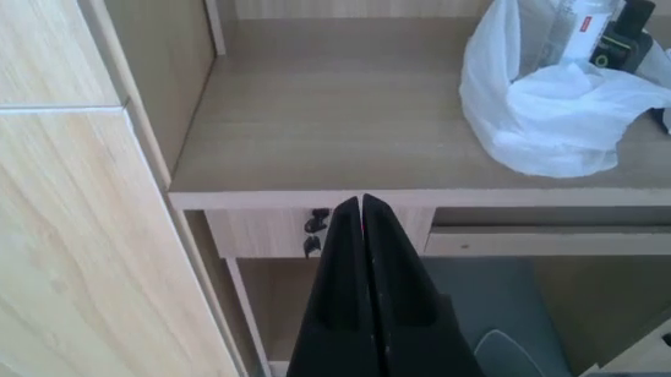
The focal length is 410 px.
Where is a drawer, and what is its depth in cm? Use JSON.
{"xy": [254, 233], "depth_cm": 52.0}
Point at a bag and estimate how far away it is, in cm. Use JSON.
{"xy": [550, 118], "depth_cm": 42.4}
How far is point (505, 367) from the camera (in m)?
1.015
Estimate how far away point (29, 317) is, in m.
0.638
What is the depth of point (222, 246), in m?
0.541
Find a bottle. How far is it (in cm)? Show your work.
Location: (563, 44)
Opposite edges: (552, 24), (598, 41)
Size in pixels = sqrt((598 - 552)^2 + (41 - 24)^2) = 49 px
True size ≈ 5.2 cm
Distance = focal length * true size / size in pixels = 410 * 5.2 / 49 = 43.5 cm
